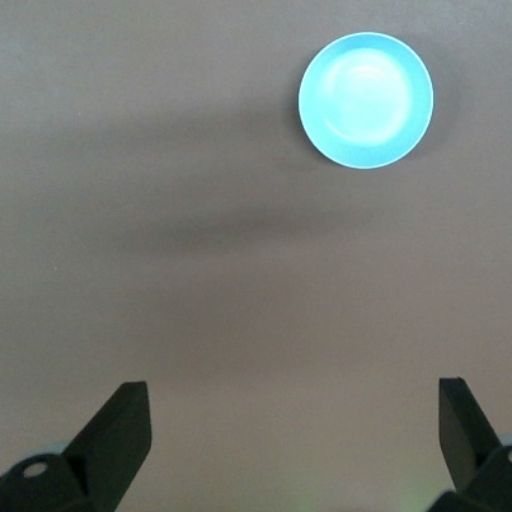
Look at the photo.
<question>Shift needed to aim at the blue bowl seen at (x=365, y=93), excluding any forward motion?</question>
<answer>51 millimetres right and 134 millimetres up.</answer>
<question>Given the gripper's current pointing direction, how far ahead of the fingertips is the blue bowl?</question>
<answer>326 millimetres.</answer>
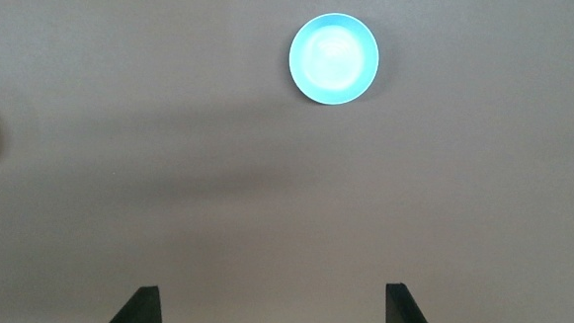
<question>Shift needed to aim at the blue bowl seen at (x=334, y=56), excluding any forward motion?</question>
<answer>65 millimetres right and 150 millimetres up.</answer>
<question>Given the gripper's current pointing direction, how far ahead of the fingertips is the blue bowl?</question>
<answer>403 millimetres.</answer>
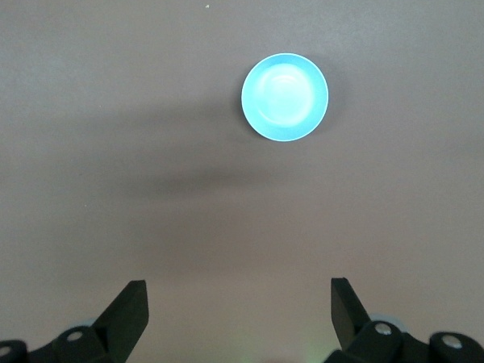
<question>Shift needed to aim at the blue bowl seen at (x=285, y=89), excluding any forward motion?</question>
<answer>52 millimetres right and 145 millimetres up.</answer>
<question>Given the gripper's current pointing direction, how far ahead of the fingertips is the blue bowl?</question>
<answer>318 millimetres.</answer>
